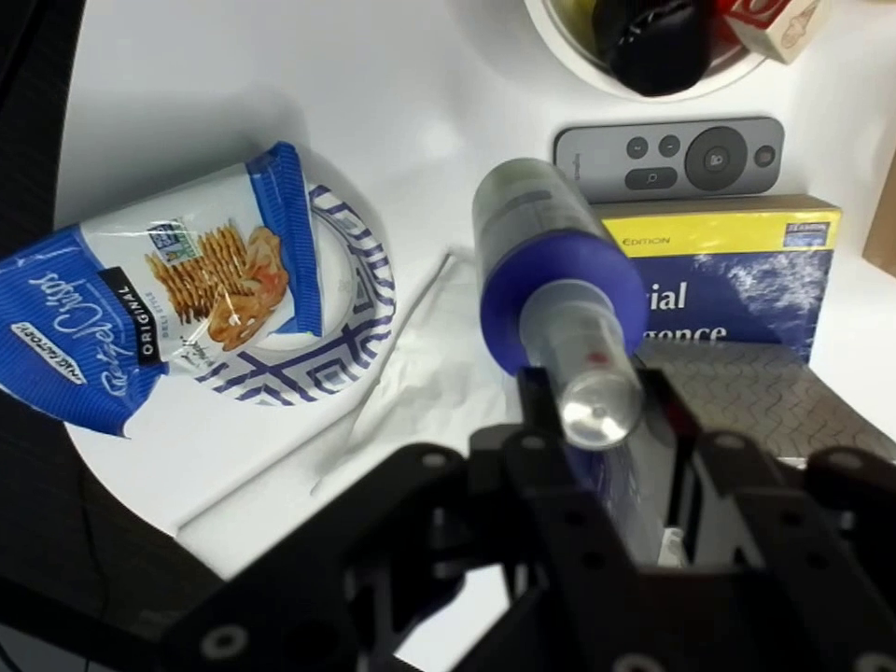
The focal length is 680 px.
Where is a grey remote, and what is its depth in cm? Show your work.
Location: (609, 168)
Edges: (666, 122), (671, 199)
Apparent size = sqrt((671 - 666)^2 + (199 - 122)^2) = 77 px
Physical size: about 4.5 cm
Depth = focal length * physical size / apparent size = 680 * 4.5 / 77 = 39.7 cm
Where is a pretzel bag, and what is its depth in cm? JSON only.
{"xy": [171, 289], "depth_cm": 37.1}
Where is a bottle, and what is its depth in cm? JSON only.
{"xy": [558, 257], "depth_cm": 19.8}
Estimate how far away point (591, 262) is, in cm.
19.8
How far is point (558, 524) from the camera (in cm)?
9.6
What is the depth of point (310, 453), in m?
0.49
